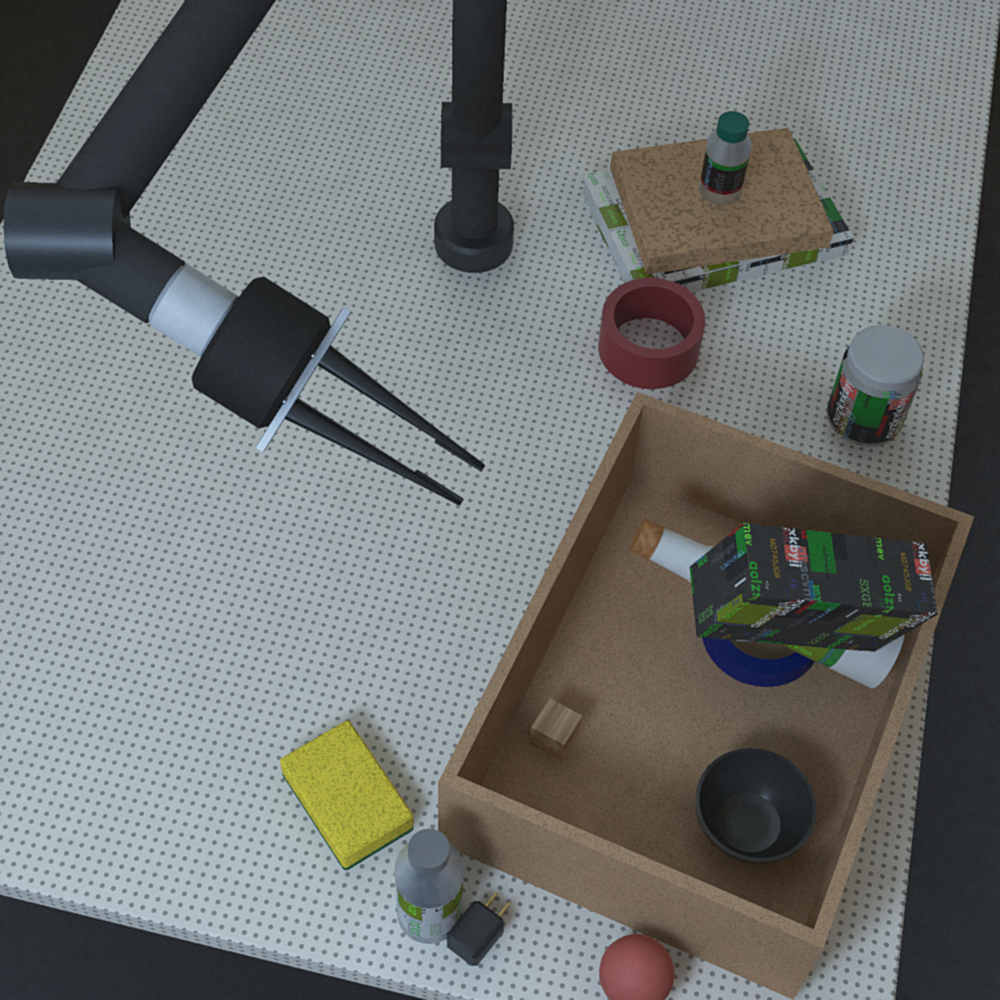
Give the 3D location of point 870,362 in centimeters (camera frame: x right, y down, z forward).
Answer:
(33.0, -12.3, 150.4)

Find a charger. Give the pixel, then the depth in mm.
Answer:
(476,932), 1283 mm

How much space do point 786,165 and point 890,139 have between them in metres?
0.17

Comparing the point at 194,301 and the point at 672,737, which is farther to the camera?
the point at 672,737

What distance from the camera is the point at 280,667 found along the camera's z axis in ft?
4.70

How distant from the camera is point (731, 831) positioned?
1.35 meters

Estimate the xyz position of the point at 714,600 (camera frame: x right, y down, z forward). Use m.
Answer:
(0.164, 0.077, 1.293)

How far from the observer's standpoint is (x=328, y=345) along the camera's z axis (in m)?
1.07

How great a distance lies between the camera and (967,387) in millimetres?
2396

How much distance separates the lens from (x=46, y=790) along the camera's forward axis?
136.5 centimetres

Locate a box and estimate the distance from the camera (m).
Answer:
(707, 228), 1.652 m

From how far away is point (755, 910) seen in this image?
120.3 centimetres

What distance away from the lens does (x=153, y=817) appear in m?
1.35

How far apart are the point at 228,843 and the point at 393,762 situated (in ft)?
0.48

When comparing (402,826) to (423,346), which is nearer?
(402,826)

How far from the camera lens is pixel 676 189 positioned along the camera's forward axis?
1.68 m

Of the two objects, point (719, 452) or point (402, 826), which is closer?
point (402, 826)

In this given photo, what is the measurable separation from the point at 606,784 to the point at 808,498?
30.3 centimetres

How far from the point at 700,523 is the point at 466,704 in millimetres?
277
